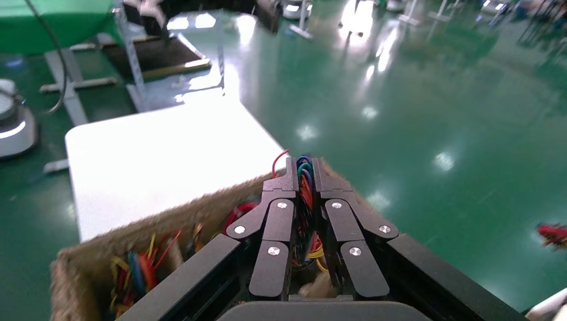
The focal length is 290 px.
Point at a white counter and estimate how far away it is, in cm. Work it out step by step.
Location: (167, 160)
Edge pixels: (72, 187), (255, 119)
Span in pixels = sqrt((255 - 72)^2 + (187 - 119)^2) = 195 px
Real span ≈ 57.3 cm
Depth = focal length * real span / span in pixels = 290 * 57.3 / 195 = 85.2 cm
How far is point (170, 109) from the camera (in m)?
1.060
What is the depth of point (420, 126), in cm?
229.3
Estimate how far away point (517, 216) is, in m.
1.677
